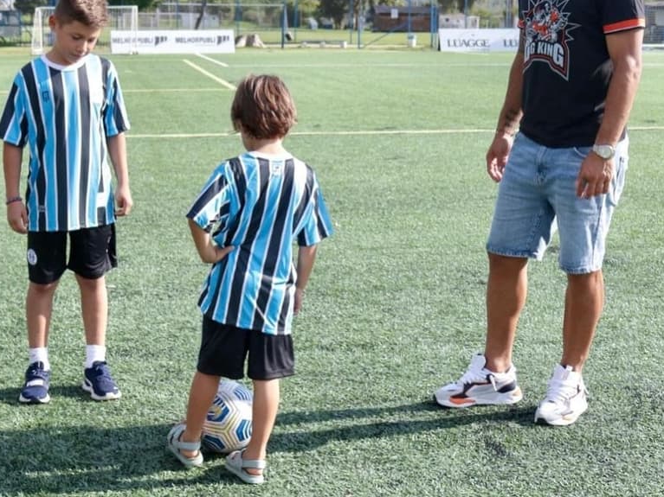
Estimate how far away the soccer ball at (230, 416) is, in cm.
332.2
